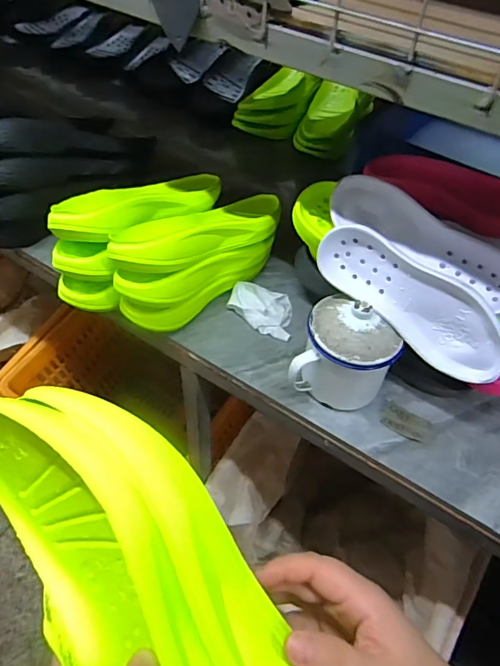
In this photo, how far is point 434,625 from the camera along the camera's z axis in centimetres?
80.4

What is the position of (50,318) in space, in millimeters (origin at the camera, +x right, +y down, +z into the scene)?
(-505, -39, 1229)

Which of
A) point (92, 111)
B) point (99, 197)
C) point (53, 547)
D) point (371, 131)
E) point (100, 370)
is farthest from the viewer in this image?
point (100, 370)

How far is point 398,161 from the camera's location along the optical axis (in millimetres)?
656

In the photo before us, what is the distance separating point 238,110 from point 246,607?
95.3cm

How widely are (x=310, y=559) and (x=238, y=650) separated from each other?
62 millimetres

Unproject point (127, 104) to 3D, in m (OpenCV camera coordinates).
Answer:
(-0.302, -0.567, 1.172)

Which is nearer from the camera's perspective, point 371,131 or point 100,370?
point 371,131

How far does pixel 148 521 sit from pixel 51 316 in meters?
1.08

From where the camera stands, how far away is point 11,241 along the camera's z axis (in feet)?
2.37

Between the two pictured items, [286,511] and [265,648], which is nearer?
[265,648]

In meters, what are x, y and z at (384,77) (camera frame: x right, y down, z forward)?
(0.110, -0.211, 0.383)

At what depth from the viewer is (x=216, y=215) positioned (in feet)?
2.35

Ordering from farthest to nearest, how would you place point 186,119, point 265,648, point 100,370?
point 100,370 > point 186,119 > point 265,648

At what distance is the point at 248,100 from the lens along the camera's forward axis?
3.288 feet

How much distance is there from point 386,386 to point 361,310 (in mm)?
147

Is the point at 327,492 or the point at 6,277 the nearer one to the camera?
the point at 327,492

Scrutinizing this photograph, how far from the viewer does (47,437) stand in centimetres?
26.2

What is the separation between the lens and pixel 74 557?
302mm

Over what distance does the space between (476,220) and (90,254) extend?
49.0cm

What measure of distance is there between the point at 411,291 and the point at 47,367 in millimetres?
949

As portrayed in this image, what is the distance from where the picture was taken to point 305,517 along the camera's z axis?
1.20 meters

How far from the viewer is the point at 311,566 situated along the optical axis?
0.29 m
